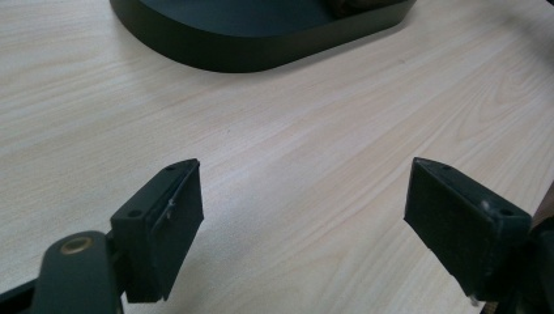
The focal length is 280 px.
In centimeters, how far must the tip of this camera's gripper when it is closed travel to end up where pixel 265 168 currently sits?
4.8

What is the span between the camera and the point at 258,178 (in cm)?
15.4

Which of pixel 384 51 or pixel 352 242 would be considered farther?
pixel 384 51

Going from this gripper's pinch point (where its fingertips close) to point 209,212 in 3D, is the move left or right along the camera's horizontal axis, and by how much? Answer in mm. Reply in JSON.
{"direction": "left", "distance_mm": 43}

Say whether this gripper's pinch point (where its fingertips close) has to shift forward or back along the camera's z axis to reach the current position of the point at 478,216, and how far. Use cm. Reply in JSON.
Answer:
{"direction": "back", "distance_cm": 4.6}

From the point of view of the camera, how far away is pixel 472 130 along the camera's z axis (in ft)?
0.743

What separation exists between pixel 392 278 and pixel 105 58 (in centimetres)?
20.1

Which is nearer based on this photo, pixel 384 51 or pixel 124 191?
pixel 124 191

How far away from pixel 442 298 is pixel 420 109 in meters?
0.136

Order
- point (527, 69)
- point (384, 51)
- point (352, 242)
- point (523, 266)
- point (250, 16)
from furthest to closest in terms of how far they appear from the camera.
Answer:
point (527, 69)
point (384, 51)
point (250, 16)
point (352, 242)
point (523, 266)

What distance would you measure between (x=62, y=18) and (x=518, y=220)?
0.758 ft

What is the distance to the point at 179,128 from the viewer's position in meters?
0.155

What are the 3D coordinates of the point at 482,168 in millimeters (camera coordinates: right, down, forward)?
(152, 8, 208)

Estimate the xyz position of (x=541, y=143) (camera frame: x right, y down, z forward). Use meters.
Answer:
(0.229, -0.012, 0.244)

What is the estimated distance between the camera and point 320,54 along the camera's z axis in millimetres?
219

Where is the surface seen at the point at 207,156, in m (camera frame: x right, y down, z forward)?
(-0.038, -0.001, 0.152)

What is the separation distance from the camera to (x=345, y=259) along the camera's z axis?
0.145 meters

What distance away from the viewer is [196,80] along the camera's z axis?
6.85 inches

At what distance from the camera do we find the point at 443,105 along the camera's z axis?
23.2cm

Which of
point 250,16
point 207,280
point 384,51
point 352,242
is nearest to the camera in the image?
point 207,280

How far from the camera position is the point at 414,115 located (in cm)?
21.5

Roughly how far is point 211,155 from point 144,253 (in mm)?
93

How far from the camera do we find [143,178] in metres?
0.137

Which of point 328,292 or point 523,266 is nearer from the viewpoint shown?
point 523,266

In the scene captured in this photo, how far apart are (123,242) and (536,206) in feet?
0.858

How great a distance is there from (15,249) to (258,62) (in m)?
0.152

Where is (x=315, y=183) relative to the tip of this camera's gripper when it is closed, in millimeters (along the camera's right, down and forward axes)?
(12, 8, 49)
